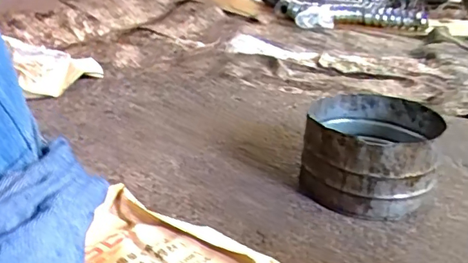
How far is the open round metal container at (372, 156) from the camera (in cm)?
91.0
